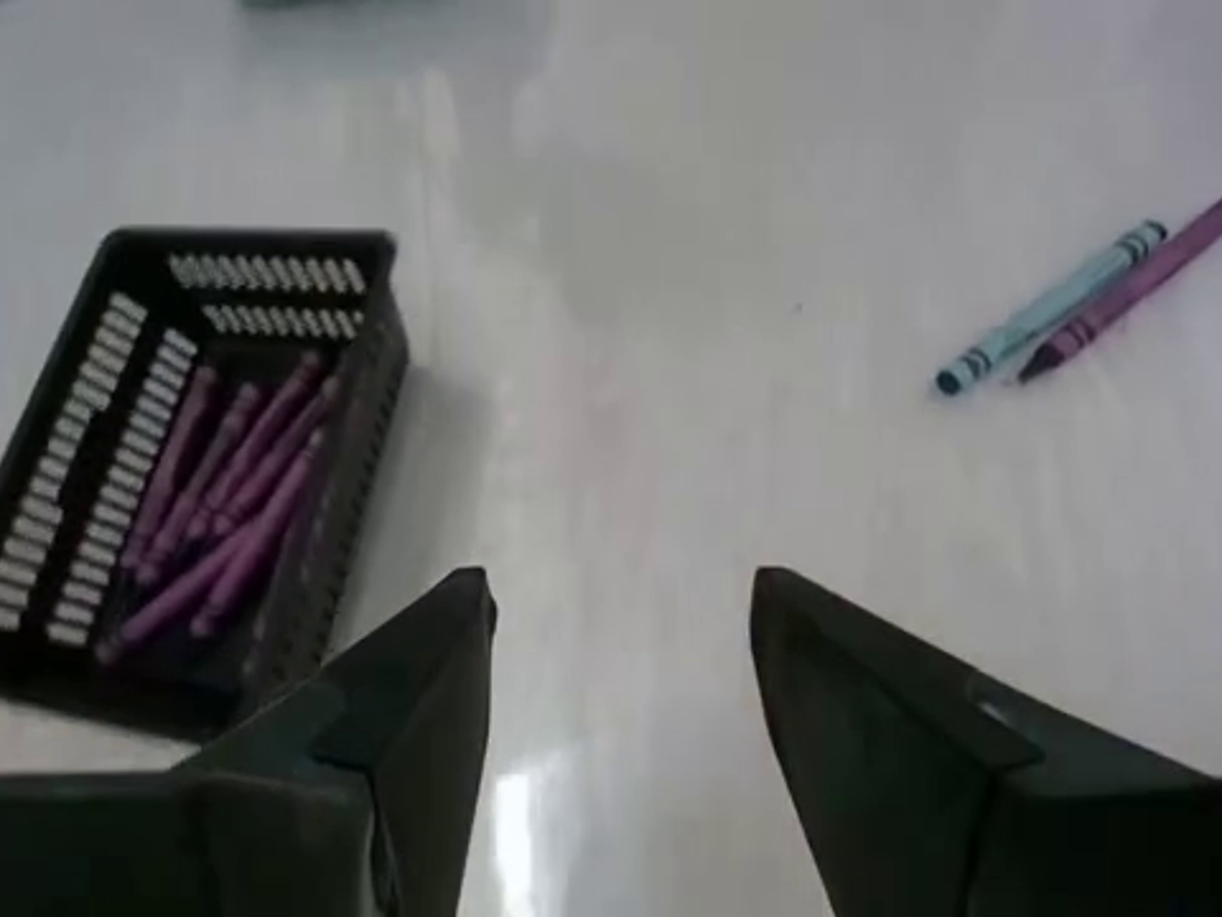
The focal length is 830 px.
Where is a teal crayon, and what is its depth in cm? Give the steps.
Location: (1123, 255)
Edge pixels: (940, 391), (1164, 227)
Size in pixels = √((1164 − 940)² + (391 − 227)²) = 278 px
Real size ≈ 8.7 cm
Distance from the camera = focal length × real size / size in pixels = 830 × 8.7 / 278 = 26.0 cm
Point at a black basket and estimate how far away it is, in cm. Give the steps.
Location: (240, 296)
Edge pixels: (21, 419), (359, 514)
Size in pixels = √((359 − 21)² + (514 − 419)²) = 351 px
Real size ≈ 11.1 cm
Distance from the camera = focal length × real size / size in pixels = 830 × 11.1 / 351 = 26.2 cm
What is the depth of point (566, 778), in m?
0.234
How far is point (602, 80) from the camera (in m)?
0.342
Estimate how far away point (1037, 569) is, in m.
0.227
